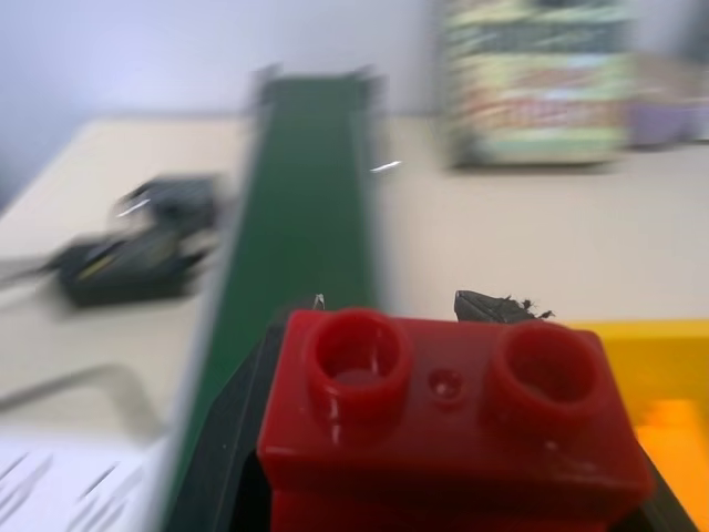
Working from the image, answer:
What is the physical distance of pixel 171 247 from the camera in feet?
1.021

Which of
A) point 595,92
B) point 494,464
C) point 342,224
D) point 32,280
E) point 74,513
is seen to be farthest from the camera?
point 595,92

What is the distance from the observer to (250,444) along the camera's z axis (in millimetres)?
62

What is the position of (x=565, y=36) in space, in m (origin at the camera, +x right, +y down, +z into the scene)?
(0.204, -0.225, 0.418)

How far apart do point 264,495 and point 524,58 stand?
46.7 centimetres

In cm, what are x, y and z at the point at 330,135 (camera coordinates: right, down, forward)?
(-1.8, -9.9, 32.7)

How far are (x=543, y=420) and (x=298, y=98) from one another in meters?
0.375

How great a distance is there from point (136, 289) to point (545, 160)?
1.307 feet

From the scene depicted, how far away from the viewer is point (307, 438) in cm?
5.5

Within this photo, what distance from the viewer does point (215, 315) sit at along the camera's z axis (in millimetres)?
203

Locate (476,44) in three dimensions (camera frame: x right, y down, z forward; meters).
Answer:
(0.119, -0.217, 0.421)

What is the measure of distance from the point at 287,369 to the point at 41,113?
0.662m

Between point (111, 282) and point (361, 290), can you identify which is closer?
point (361, 290)

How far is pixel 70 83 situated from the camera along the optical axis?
0.530m

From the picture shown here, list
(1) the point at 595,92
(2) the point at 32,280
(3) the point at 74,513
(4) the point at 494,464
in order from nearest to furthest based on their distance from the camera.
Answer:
1. (4) the point at 494,464
2. (3) the point at 74,513
3. (2) the point at 32,280
4. (1) the point at 595,92

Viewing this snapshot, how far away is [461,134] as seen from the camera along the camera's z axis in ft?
1.444

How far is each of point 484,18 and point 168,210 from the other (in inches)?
13.52

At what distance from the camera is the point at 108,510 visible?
0.602 ft

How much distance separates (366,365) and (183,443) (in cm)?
12.4

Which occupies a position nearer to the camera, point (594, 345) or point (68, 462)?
point (594, 345)

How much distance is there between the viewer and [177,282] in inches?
11.99

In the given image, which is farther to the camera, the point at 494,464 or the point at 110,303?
the point at 110,303

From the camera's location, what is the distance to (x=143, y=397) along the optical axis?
249 millimetres
